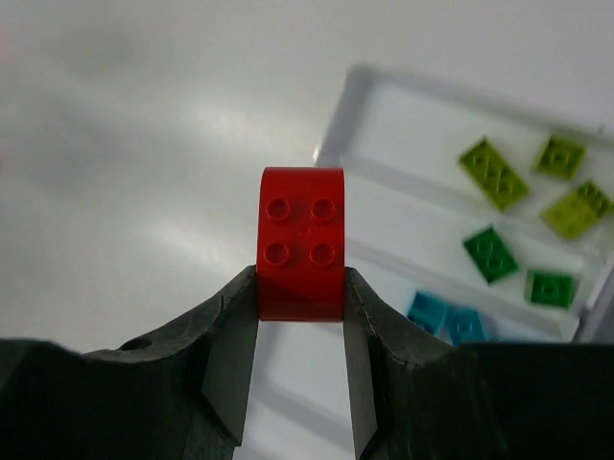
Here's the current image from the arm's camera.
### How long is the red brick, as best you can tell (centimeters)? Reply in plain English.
Roughly 5.8 cm at its longest.

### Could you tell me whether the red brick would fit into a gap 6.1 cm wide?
Yes

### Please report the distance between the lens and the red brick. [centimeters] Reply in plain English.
Roughly 13.6 cm.

